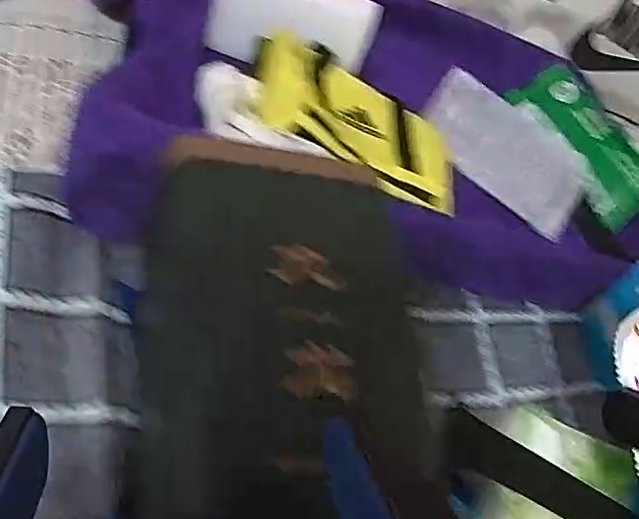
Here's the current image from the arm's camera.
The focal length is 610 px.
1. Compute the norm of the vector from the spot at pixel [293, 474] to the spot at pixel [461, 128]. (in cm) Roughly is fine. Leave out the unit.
26
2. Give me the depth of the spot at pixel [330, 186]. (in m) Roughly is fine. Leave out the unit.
0.20
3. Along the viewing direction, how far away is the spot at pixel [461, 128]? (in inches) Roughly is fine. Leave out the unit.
14
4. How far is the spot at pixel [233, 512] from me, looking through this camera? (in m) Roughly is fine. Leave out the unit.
0.13
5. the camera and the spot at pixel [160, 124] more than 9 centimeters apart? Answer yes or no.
yes
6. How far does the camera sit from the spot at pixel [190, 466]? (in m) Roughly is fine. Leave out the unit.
0.13
